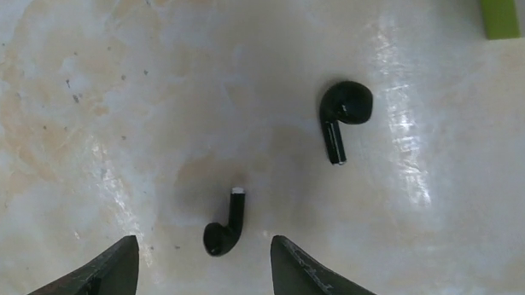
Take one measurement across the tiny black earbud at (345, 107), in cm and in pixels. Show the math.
True size ≈ 2.5 cm
Endpoints: (326, 143), (359, 84)
Size in the image = √((359 - 326)² + (143 - 84)²) = 68 px
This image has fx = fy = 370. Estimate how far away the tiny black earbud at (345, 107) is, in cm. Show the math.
Distance = focal length · true size / size in the image = 370 · 2.5 / 68 = 13.6 cm
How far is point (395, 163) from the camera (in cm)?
14.3
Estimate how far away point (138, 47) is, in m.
0.148
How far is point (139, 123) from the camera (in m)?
0.159
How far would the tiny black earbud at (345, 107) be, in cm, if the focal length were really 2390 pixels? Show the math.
Distance = focal length · true size / size in the image = 2390 · 2.5 / 68 = 87.9 cm
